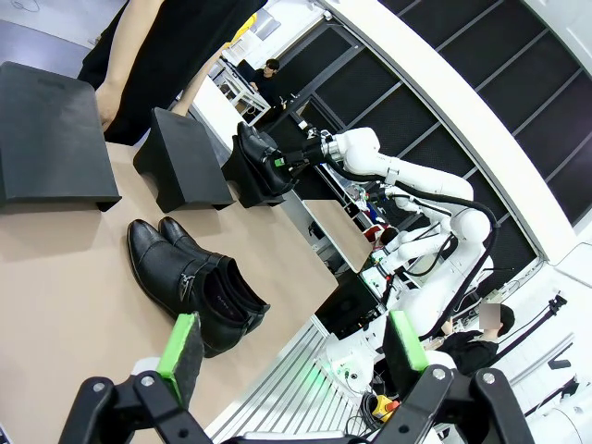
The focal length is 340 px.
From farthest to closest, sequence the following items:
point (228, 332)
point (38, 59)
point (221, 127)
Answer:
point (38, 59) > point (221, 127) > point (228, 332)

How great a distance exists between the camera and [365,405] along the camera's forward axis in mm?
1033

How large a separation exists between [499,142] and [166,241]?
4155mm

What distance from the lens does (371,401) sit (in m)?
1.067

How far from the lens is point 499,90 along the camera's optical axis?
338.2 centimetres

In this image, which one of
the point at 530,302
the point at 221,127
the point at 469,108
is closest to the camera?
the point at 221,127

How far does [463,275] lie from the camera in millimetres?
873

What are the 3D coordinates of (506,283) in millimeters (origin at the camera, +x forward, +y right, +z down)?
(3729, 2743, 733)

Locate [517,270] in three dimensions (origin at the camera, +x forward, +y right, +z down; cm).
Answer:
(374.8, 294.1, 57.5)

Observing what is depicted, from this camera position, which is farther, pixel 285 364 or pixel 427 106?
pixel 427 106

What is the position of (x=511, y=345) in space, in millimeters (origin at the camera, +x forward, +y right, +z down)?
(621, 494, 270)

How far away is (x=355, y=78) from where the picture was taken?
13.658 feet

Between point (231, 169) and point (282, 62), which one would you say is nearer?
point (231, 169)

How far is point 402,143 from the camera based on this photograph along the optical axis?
415.4 cm

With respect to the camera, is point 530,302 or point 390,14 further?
point 390,14

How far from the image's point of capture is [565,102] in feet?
9.904

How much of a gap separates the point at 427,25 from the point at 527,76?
1.456 m

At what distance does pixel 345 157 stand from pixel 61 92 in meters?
0.797

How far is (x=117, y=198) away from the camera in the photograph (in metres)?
0.488

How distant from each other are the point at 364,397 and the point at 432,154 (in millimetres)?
3681

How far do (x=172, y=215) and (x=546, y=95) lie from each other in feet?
14.710

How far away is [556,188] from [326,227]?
3.220m

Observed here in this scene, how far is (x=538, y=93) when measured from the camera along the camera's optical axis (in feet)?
10.382
